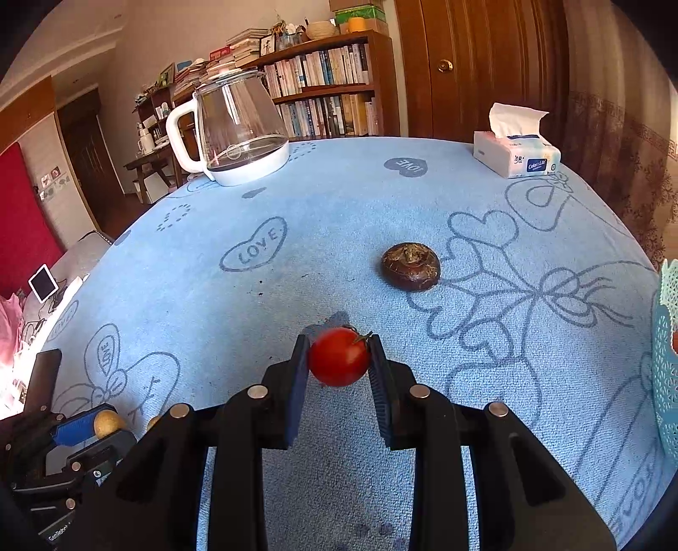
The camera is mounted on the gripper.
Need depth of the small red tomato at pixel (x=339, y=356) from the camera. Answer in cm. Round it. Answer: About 11 centimetres.
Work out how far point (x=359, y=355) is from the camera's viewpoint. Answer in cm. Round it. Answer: About 11 centimetres.
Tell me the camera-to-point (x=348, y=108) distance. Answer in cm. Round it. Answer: About 105 centimetres.
